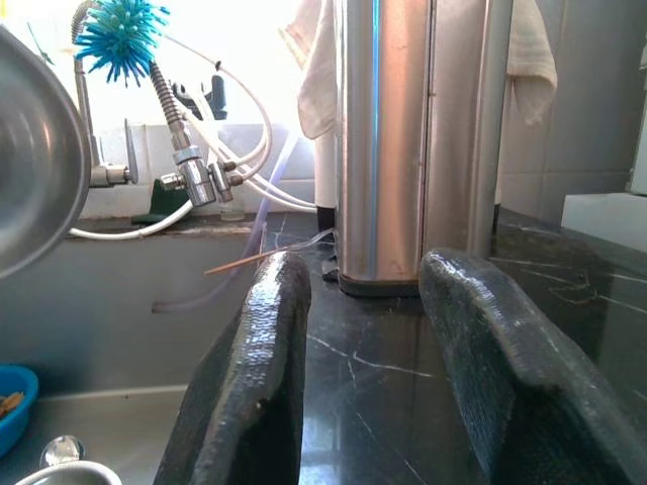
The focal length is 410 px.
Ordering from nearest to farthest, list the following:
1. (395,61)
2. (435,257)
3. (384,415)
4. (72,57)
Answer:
(435,257) < (384,415) < (395,61) < (72,57)

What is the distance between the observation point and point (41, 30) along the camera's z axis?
19.69 inches

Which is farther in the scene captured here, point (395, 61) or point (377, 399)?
point (395, 61)

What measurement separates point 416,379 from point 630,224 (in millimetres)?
393

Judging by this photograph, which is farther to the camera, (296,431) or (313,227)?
(313,227)

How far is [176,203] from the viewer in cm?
52.4

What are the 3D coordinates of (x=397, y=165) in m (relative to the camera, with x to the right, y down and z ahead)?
(0.053, -0.049, 0.271)

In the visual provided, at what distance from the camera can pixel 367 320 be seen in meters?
0.262

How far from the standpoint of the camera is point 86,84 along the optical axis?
476mm

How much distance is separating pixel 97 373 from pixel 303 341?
0.578 metres

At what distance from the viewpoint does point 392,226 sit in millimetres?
283

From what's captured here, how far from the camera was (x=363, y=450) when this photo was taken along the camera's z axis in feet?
0.507

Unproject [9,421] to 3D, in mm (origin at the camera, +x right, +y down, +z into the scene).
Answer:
(-342, 203, 440)

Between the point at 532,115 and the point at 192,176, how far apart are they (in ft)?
1.171

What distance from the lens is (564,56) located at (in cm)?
57.3

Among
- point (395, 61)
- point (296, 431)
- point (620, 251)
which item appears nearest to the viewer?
point (296, 431)

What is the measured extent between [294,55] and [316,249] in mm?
219

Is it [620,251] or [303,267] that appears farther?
[620,251]

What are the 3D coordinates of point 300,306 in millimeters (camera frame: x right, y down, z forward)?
(-4, 13, 77)

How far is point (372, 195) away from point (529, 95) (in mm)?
259

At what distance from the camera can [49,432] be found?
1.530 feet

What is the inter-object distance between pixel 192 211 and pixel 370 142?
34.2cm

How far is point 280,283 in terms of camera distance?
0.261ft
